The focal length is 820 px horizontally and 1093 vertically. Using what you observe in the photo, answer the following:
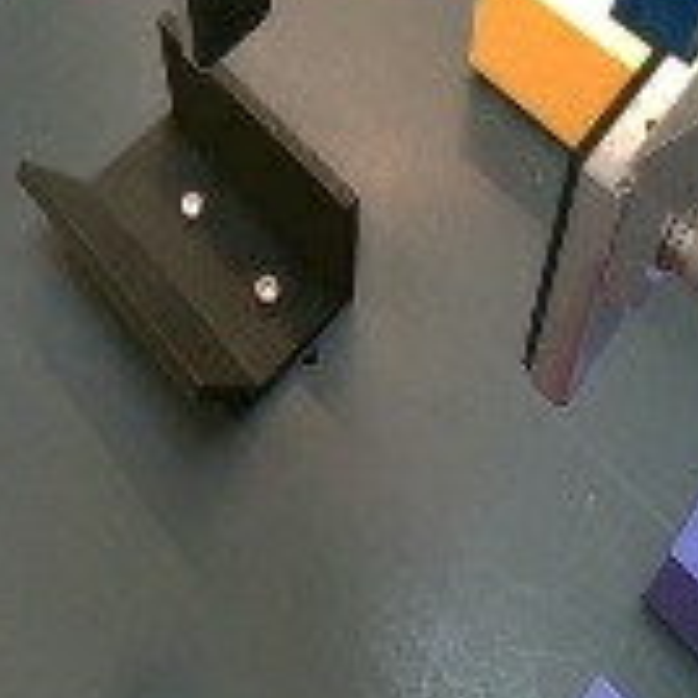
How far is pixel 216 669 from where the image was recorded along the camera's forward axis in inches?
11.46

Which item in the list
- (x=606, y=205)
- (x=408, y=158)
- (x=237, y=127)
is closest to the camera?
(x=606, y=205)

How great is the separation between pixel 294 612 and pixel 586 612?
0.353 feet

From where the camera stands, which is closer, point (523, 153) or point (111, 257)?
point (111, 257)

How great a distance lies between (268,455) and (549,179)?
170 millimetres

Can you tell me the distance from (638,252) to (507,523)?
0.215 meters

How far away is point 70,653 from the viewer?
0.292m

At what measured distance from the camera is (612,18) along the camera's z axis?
1.169 ft

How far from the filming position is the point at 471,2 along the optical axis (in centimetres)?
44.0

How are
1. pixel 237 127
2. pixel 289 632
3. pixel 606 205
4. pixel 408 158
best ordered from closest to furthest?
pixel 606 205 → pixel 289 632 → pixel 237 127 → pixel 408 158

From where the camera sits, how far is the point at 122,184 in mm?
374

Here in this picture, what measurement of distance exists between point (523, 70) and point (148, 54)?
192 millimetres

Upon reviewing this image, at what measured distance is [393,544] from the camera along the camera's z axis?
12.26 inches

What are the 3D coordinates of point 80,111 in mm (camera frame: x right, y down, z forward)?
(-135, -89, 404)

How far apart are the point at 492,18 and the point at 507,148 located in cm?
4.7

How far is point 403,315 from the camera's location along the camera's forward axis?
35.5 cm

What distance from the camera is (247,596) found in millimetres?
302

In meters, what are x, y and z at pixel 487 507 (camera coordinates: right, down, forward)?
(0.054, 0.046, 0.318)

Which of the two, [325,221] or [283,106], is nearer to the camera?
[325,221]

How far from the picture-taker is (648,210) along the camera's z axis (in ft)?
0.348

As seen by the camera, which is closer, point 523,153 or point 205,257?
point 205,257

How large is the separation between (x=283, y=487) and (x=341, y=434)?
2.9cm

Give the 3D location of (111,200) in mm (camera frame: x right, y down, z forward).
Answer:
(-109, -51, 370)
